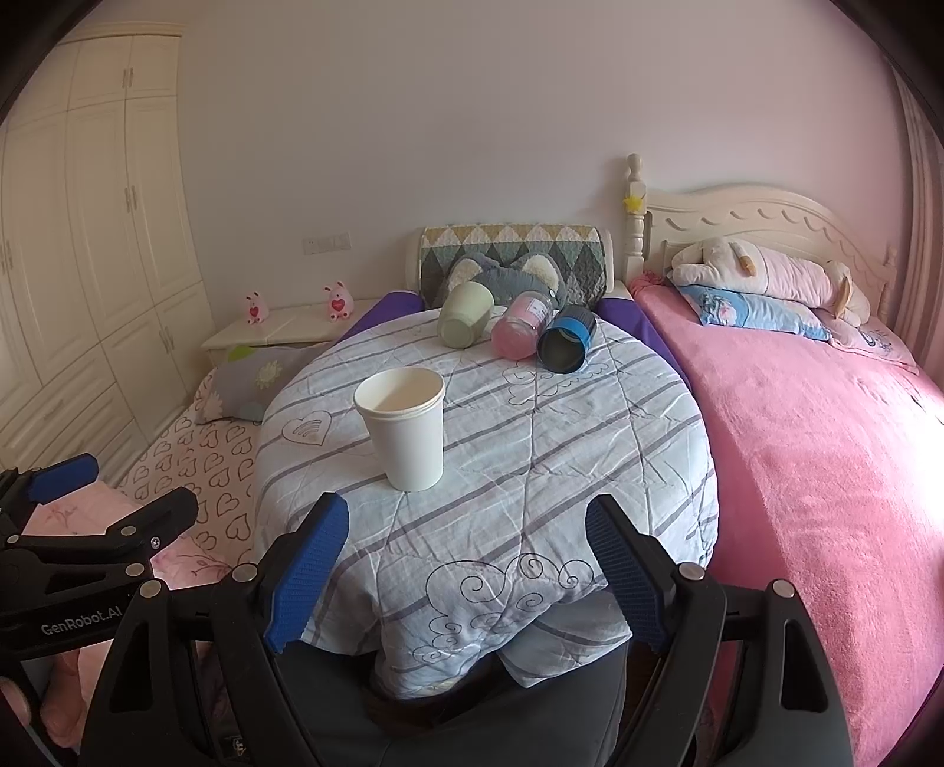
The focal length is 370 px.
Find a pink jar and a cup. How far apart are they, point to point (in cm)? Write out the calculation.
Pink jar: pixel (516, 334), depth ≈ 48.0 cm
Cup: pixel (398, 403), depth ≈ 28.4 cm
Offset across the image ≈ 15.3 cm
Depth offset = 48.0 - 28.4 = 19.6 cm
Distance = √(offset across the image² + depth offset²) = √(15.3² + 19.6²) = 24.9 cm
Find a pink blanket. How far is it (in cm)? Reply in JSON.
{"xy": [774, 422], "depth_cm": 54.1}
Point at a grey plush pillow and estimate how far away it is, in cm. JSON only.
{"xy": [247, 382], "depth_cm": 117.6}
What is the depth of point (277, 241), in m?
1.489
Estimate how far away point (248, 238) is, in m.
1.497
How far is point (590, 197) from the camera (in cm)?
117.0
